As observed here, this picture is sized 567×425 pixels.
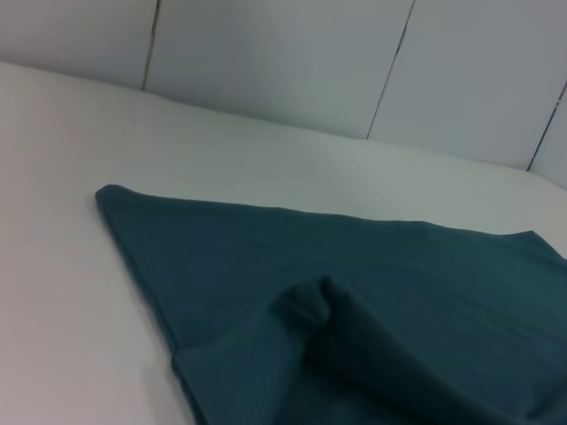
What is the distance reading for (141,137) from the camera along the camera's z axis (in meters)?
0.697

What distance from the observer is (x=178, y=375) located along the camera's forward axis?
0.319 meters

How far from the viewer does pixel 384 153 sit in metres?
1.004

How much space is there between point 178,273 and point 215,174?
0.807 feet

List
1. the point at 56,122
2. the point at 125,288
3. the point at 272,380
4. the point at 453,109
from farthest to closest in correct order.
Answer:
the point at 453,109
the point at 56,122
the point at 125,288
the point at 272,380

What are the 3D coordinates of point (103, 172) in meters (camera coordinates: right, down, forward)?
(-0.169, -0.038, 0.562)

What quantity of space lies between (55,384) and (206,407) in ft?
0.240

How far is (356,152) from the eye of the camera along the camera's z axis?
95.4cm

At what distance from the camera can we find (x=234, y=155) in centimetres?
74.0

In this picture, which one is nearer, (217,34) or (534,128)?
(217,34)

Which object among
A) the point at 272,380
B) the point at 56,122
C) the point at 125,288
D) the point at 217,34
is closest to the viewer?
the point at 272,380

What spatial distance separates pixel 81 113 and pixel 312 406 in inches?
20.81

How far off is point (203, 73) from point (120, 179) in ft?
1.347

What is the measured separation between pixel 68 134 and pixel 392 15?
1.935 feet

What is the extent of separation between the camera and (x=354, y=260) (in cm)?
53.3

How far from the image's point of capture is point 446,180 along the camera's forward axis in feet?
3.110

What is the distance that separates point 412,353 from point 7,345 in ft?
0.688

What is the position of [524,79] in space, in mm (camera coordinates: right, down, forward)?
(448, -248, 1131)

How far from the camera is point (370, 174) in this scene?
0.845 meters

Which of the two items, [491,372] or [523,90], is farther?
[523,90]

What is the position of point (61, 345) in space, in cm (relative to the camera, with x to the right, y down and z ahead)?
(-11.7, 7.0, 31.6)

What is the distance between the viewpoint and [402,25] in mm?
1001

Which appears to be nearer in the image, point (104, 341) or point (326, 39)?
point (104, 341)
